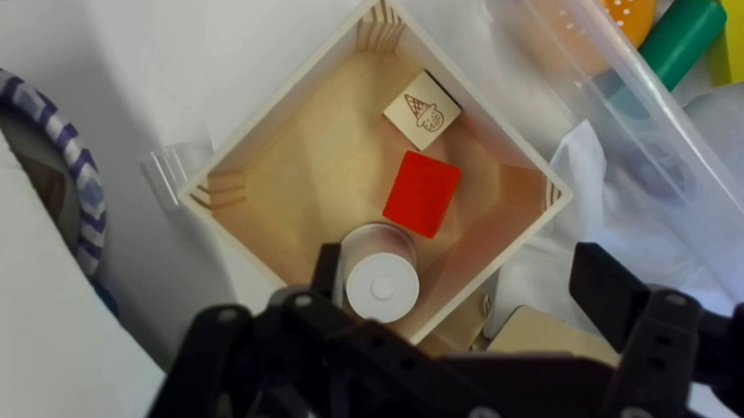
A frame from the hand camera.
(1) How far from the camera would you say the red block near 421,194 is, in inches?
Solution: I'd say 9.1 inches.
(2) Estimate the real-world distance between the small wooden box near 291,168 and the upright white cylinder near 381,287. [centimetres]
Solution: Approximately 9.2 centimetres.
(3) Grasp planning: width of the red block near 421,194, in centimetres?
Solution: Somewhere near 3.2 centimetres.
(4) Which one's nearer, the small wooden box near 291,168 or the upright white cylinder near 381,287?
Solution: The upright white cylinder is nearer the lens.
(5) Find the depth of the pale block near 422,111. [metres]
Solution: Roughly 0.225 metres.
